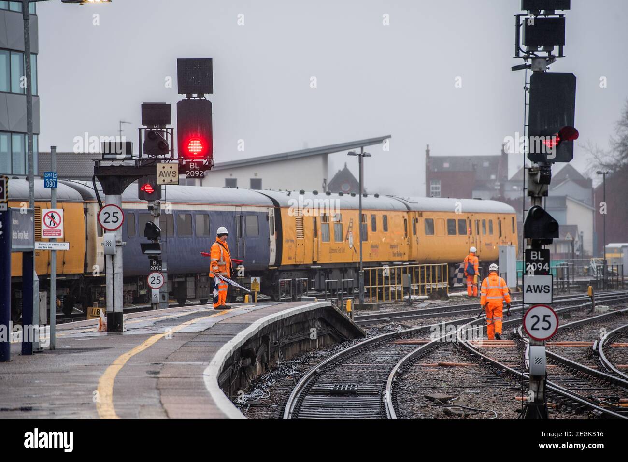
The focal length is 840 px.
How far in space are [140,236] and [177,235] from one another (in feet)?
5.30

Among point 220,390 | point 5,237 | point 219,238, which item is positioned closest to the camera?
point 220,390

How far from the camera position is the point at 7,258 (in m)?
11.6

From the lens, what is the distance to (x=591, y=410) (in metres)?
11.9

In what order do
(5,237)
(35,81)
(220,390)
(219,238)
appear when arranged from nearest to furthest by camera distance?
1. (220,390)
2. (5,237)
3. (219,238)
4. (35,81)

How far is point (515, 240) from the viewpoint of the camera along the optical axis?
4428 centimetres

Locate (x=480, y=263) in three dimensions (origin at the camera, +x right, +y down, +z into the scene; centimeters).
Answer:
(830, 160, 4191)

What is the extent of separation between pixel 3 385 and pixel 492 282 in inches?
520

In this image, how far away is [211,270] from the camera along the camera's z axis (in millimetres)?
18297

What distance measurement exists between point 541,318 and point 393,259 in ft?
86.0

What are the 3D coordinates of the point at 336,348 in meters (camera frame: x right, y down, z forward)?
(0.56, 2.88, 20.64)

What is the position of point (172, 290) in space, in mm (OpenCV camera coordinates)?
(-4598, 1925, 27328)

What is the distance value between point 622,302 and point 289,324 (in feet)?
70.8

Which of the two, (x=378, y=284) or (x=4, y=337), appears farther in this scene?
(x=378, y=284)

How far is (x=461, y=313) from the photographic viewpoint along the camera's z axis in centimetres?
2936

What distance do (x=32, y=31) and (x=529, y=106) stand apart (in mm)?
38315

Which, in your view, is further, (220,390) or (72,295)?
(72,295)

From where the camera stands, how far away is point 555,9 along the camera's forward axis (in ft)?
34.3

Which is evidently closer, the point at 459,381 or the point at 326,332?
the point at 459,381

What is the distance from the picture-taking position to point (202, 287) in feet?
91.8

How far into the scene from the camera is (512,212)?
148ft

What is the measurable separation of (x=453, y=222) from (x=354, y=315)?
1244 centimetres

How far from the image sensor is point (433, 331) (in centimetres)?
2411
